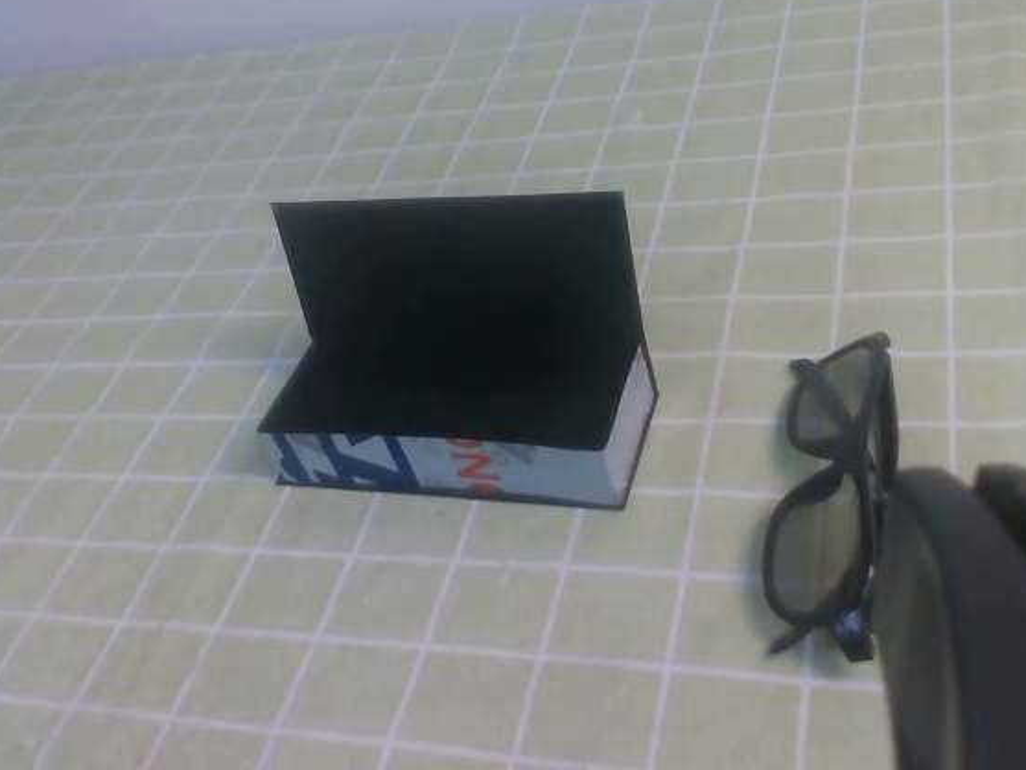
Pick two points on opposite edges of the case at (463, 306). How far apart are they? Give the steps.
Physical size: about 12.6 cm
Edge pixels: (452, 493), (471, 197)
Size in pixels = sqrt((471 - 452)^2 + (493 - 197)^2) = 297 px
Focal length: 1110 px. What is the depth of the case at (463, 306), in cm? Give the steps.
Depth = focal length * physical size / size in pixels = 1110 * 12.6 / 297 = 47.1 cm
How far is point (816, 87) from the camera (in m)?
0.638
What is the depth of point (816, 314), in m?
0.497
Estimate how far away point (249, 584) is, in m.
0.474
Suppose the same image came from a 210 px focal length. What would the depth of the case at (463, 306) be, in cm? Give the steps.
Depth = focal length * physical size / size in pixels = 210 * 12.6 / 297 = 8.9 cm
